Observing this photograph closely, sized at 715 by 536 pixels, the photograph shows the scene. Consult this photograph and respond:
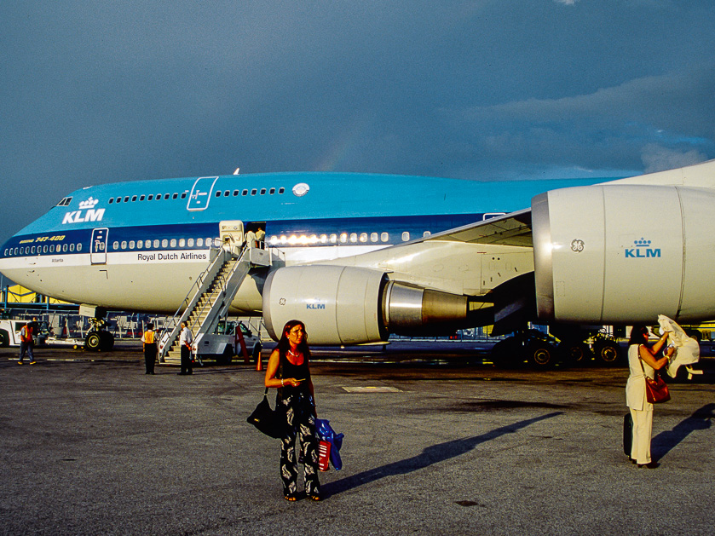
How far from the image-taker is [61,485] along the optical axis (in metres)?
4.49

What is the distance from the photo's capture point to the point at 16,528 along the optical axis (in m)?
3.55

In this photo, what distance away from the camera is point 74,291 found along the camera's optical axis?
19.6 metres

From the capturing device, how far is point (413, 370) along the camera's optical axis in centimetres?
1489

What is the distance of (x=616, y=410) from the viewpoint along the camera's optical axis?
326 inches

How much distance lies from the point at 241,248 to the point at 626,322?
10985mm

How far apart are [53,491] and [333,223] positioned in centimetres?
1274

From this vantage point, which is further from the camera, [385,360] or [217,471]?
[385,360]

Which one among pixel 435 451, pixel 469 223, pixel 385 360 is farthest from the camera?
pixel 385 360

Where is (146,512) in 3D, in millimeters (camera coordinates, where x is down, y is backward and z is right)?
(1637, -3889, -1415)

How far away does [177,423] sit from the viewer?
23.2ft

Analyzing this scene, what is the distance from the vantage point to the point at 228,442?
6.08 meters

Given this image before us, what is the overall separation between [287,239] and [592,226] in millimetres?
9342

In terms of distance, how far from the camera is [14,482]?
4.53 meters

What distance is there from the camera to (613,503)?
416 centimetres

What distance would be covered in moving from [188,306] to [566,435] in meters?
11.9

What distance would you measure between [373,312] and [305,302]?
1502 millimetres

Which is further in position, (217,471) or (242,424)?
(242,424)

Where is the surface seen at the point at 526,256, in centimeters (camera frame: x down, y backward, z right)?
(-25, -1344, 387)

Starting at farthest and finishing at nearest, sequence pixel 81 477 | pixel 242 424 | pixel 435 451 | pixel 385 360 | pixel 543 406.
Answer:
pixel 385 360, pixel 543 406, pixel 242 424, pixel 435 451, pixel 81 477

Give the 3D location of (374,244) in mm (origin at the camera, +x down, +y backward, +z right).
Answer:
(-632, -16037, 466)

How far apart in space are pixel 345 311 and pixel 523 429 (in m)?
6.07
